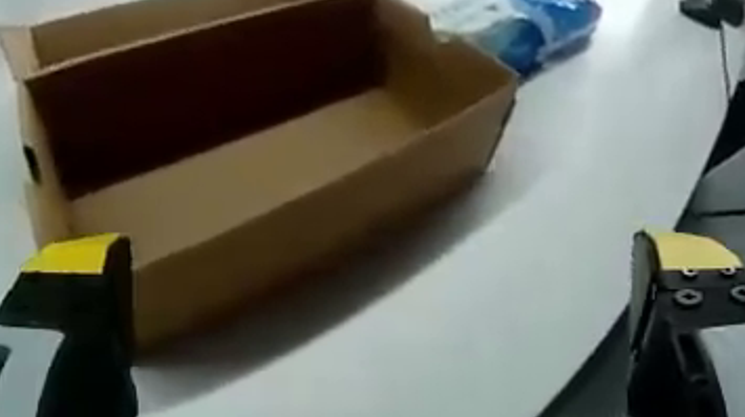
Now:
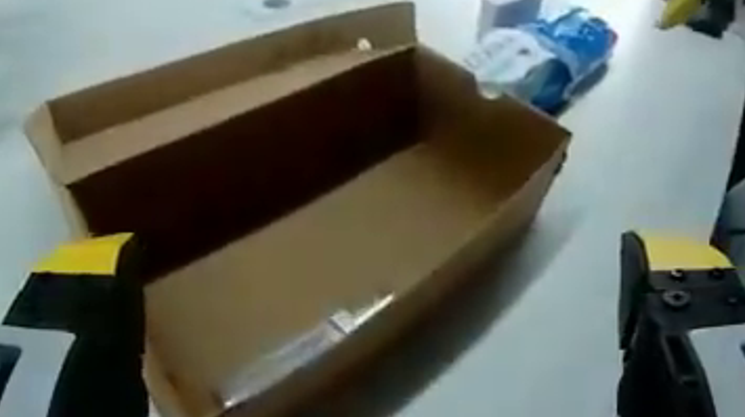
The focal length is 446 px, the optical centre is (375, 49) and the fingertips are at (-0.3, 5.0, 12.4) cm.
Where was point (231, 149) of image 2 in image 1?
[185, 68]
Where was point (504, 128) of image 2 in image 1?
[455, 72]
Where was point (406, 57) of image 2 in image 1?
out of view
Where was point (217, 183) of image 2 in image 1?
[168, 98]
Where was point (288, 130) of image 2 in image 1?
[239, 54]
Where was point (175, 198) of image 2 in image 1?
[130, 109]
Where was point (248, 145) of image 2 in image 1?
[199, 63]
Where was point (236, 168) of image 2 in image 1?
[187, 85]
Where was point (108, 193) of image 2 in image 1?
[65, 96]
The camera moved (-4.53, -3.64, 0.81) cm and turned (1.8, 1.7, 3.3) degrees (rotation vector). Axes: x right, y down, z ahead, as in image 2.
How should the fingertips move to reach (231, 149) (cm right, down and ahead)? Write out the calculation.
Same point in image 1: (185, 68)
Lens distortion: too large to triangulate
Estimated depth ≈ 27.1 cm
Right of the camera ≈ -9.3 cm
Down from the camera ≈ 6.5 cm
Offset = (right, down, depth) - fingertips = (-9.3, 6.5, 27.1) - (-0.3, 5.0, 12.4) = (-9.0, 1.5, 14.7) cm
Between the fingers? no
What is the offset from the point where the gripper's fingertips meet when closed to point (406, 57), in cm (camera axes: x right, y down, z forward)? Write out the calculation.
Same point in image 1: out of view, so can't triangulate
Estimated depth ≈ 36.4 cm
Right of the camera = (x - centre x) * depth / focal length = (406 - 375) * 36.4 / 446 = 2.5 cm
Down from the camera = (y - centre y) * depth / focal length = (57 - 49) * 36.4 / 446 = 0.7 cm
Offset = (right, down, depth) - fingertips = (2.5, 0.7, 36.4) - (-0.3, 5.0, 12.4) = (2.8, -4.3, 24.0) cm
Between the fingers? no
